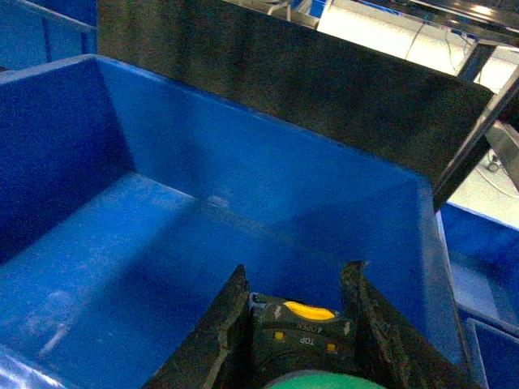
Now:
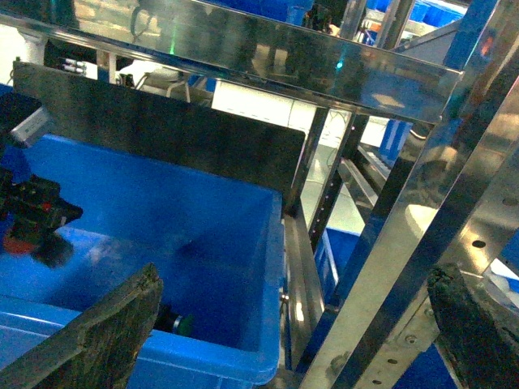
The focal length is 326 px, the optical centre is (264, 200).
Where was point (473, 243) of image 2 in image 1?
out of view
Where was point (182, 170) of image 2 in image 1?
[293, 129]
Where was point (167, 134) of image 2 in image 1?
[278, 76]
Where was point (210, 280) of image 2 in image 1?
[308, 274]
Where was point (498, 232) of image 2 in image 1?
out of view
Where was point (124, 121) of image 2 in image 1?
[223, 54]
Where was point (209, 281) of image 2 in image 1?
[307, 275]
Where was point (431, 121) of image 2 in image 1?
out of view
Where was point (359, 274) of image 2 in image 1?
out of view
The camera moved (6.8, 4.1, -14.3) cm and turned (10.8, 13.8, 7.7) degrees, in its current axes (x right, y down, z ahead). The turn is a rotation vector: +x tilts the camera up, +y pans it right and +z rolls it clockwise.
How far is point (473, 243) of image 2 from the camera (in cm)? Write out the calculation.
In image 1: out of view, so can't triangulate
Estimated depth ≈ 32.0 cm
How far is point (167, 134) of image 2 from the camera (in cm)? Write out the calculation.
In image 1: (278, 76)
Lens distortion: small
Without the rotation = (278, 76) rotated by (-10.8, -13.8, -7.7) degrees = (188, 145)
Shift in x = 188 − 167 = 21 px
Pixels from centre = 188 − 264 = -76 px
Depth = (focal length × move right − pixels from centre × move ahead) / shift = (326 × 6.8 − (-76) × (-14.3)) / 21 = (2216.8 − 1086.8) / 21 = 1130 / 21 = 53.8 cm
